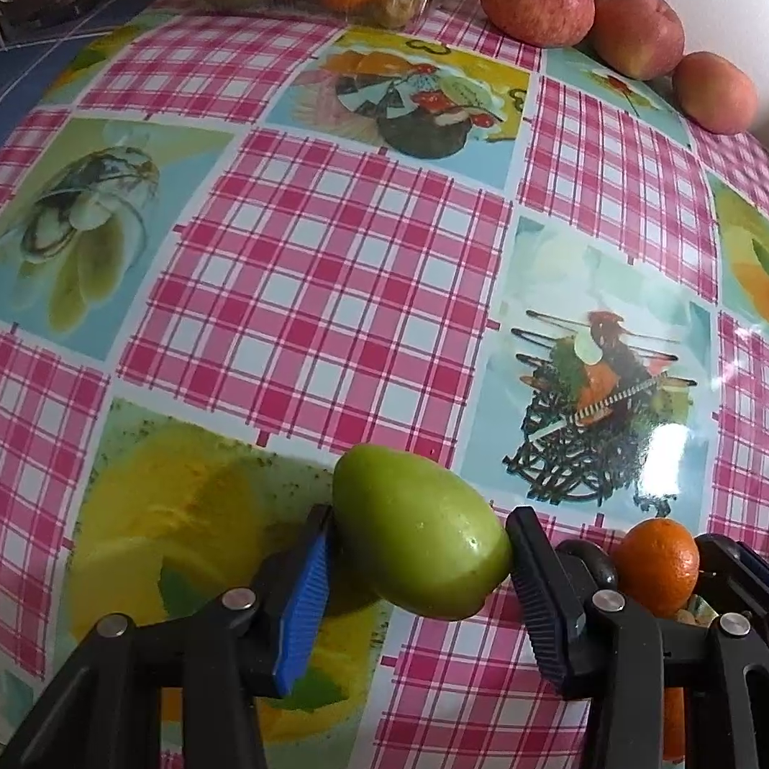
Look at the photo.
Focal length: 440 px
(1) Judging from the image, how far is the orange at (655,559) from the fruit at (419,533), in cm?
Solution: 8.3 centimetres
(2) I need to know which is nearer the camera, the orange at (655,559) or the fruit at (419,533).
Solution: The fruit
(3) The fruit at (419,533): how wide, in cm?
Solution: 3.5 centimetres
